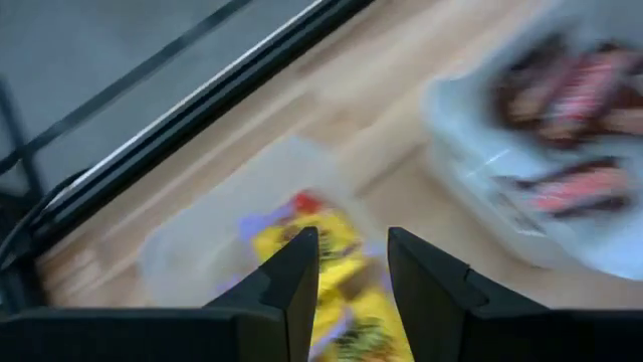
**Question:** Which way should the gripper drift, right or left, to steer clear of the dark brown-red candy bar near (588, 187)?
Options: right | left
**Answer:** left

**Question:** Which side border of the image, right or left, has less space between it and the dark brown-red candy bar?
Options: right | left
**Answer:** right

